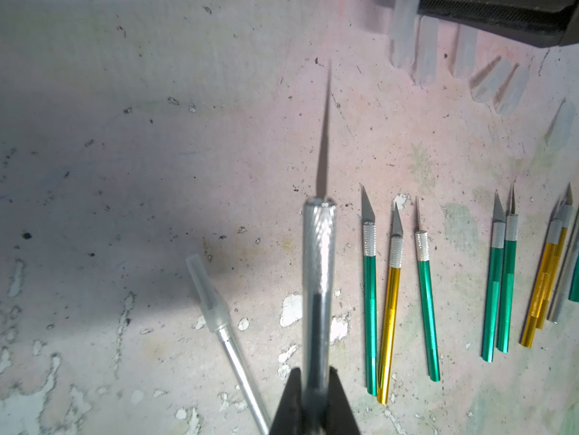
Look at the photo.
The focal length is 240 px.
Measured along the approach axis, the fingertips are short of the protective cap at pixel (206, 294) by 0.043 m.
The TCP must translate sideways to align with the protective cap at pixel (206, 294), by 0.059 m to the left.
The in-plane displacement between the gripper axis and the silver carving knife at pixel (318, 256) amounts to 0.002 m to the right and 0.047 m up.
